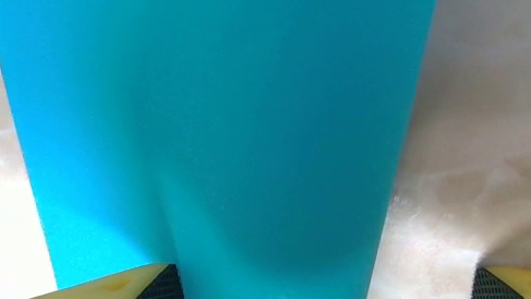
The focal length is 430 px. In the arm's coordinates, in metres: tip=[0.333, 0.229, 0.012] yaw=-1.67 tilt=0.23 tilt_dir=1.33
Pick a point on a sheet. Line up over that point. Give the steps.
Sheet: pixel (230, 73)
Going straight down, the gripper lands at: (332, 279)
Offset right in the image ≈ -0.019 m
Offset up in the image ≈ 0.046 m
Image right, in the arm's axes = (cos(yaw), sin(yaw)) = (cos(-1.67), sin(-1.67)) = (-0.099, -0.995)
Image up, in the arm's axes = (-sin(yaw), cos(yaw)) = (0.995, -0.099)
Move = offset right × image right + offset up × image up = -0.019 × (-0.099, -0.995) + 0.046 × (0.995, -0.099) = (0.048, 0.014) m
Goal = tip + move = (0.333, 0.229) + (0.048, 0.014) = (0.381, 0.243) m
Length of the move = √(0.048² + 0.014²) = 0.050 m
Lined up before the move (within 0.02 m)? 0.050 ≥ 0.02, so no
